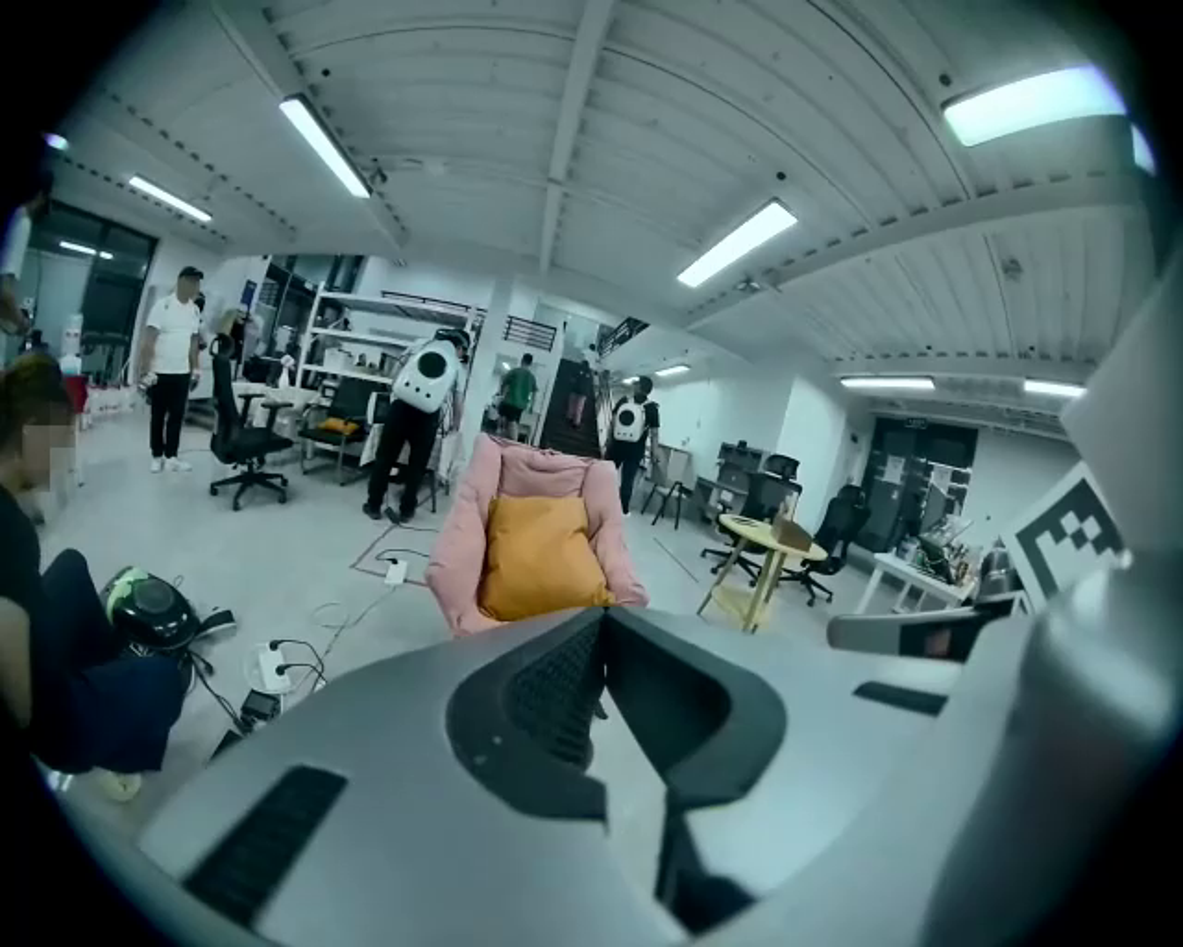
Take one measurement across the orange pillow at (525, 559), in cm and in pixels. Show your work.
Physical size ≈ 34.0 cm
Opposite edges: (487, 559), (596, 559)
Size in pixels = 596 − 487 = 109 px
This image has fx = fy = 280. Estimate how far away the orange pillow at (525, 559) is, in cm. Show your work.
Distance = focal length × physical size ÷ size in pixels = 280 × 34.0 ÷ 109 = 87.3 cm
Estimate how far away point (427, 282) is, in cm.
361.2
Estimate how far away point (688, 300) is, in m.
3.15
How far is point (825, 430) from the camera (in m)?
3.46
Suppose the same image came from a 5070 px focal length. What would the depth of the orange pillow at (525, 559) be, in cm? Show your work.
Distance = focal length × physical size ÷ size in pixels = 5070 × 34.0 ÷ 109 = 1581.5 cm
